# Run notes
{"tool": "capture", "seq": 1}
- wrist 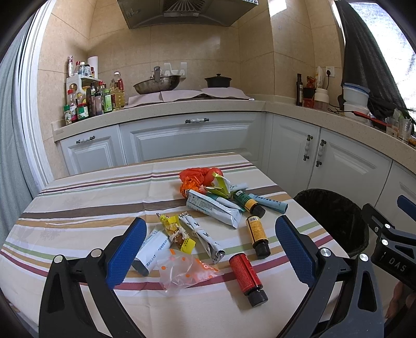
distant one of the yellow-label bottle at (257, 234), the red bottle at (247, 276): the yellow-label bottle
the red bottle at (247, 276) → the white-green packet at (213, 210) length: 0.13 metres
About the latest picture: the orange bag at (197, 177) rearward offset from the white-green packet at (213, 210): 0.09 metres
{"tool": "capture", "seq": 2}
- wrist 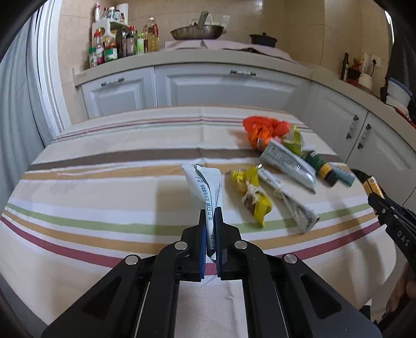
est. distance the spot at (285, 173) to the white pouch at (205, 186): 0.15 metres
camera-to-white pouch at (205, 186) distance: 0.13 metres
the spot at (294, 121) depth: 0.39 metres
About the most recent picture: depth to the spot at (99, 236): 0.13 metres
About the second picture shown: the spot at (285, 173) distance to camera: 0.22 metres
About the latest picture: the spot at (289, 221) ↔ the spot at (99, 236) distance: 0.21 metres
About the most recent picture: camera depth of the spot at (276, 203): 0.18 metres
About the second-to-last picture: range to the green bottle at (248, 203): 0.27 metres
